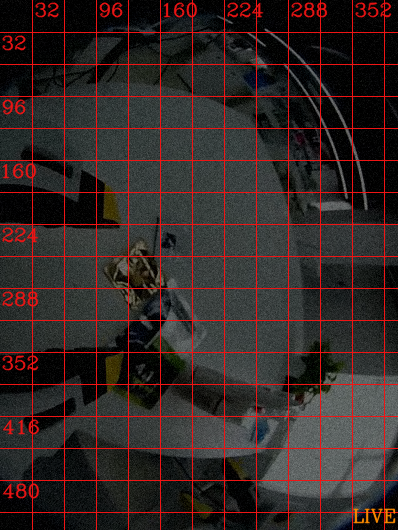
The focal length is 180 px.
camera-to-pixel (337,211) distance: 1.865 meters.
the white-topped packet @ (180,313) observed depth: 0.244 meters.
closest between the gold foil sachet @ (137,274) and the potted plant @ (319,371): The gold foil sachet.
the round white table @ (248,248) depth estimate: 0.408 meters.
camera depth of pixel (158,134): 0.207 meters.
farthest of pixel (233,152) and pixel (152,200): Pixel (233,152).
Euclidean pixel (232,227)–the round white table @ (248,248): 0.084 meters.
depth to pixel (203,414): 0.289 meters.
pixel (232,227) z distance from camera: 0.352 meters.
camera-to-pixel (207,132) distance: 0.301 meters.
